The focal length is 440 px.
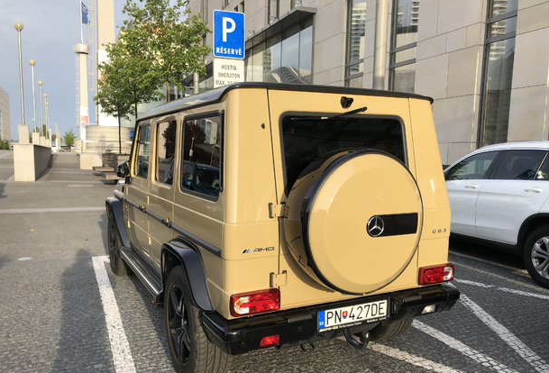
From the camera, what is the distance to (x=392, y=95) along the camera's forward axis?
123 inches

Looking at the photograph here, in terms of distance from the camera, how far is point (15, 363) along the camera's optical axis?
10.8ft

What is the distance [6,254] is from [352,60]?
12877mm

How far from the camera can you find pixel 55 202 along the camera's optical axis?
1239 centimetres

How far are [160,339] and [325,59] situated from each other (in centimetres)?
1513

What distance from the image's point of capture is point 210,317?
263cm

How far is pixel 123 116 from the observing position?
2736cm

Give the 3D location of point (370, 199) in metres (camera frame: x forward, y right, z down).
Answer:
(2.55, 0.55, 0.08)

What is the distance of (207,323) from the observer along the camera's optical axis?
8.61ft

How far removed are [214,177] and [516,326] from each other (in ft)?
10.4

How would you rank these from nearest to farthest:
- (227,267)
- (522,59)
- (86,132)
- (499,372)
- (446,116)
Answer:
(227,267) → (499,372) → (522,59) → (446,116) → (86,132)

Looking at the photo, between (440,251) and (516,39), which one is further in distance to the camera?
(516,39)

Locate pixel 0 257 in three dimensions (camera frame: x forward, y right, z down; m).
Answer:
(6.44, -3.99, 1.03)

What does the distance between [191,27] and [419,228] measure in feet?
52.8

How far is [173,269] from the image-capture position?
3060 millimetres

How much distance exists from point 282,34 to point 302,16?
89.6 inches

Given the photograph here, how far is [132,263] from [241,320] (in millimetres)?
2250

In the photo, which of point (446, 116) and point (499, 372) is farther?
point (446, 116)

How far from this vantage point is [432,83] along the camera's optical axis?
40.8ft

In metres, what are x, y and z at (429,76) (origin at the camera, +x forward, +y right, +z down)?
(12.52, 4.37, -3.12)

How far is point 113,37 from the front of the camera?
250ft

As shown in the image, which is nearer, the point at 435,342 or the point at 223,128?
the point at 223,128

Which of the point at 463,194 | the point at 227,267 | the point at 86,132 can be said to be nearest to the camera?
the point at 227,267
